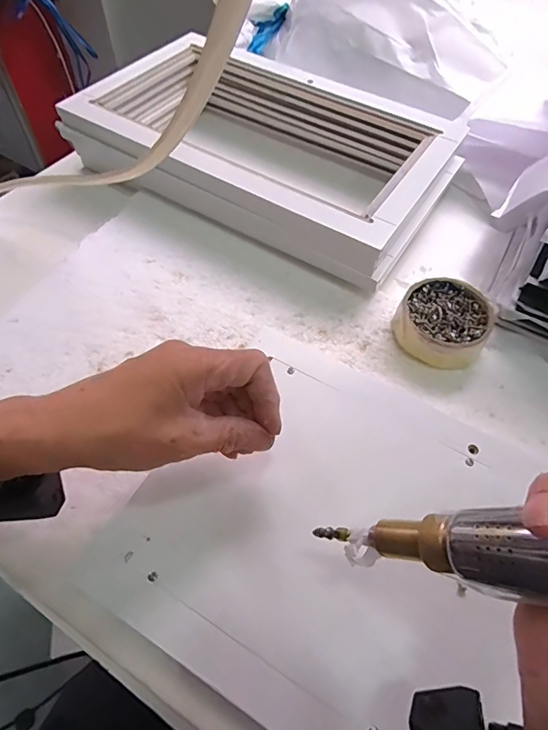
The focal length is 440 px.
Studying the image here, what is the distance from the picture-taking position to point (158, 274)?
0.467 metres

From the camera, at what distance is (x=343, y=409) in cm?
37.7

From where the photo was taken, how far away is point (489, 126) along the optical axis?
55.7cm

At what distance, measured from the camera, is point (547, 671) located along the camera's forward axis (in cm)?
15.1

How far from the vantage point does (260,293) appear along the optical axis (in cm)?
45.9

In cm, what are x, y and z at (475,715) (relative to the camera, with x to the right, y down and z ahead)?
(8.9, 15.5, 19.3)

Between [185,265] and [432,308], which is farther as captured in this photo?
[185,265]

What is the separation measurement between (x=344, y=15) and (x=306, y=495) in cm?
63.9

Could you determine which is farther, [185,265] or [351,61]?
[351,61]

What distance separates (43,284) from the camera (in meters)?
0.453

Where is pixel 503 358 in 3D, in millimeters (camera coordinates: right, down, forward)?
(225, -6, 426)

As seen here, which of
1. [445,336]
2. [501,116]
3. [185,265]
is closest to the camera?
[445,336]

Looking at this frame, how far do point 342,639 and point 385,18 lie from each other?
72.5 cm

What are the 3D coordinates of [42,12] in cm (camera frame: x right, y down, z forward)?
(-60.9, -92.7, 114.4)

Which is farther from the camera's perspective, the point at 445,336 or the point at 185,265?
the point at 185,265

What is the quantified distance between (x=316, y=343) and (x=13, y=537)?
0.970ft

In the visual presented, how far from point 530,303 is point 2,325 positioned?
20.05 inches

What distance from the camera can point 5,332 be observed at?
423 millimetres

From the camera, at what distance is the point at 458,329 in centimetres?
40.6

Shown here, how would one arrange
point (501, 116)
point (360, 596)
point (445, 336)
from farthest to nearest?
point (501, 116) → point (445, 336) → point (360, 596)

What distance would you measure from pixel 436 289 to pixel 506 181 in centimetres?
24.6

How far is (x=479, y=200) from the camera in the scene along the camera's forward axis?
0.575 m

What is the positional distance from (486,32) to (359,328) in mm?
507
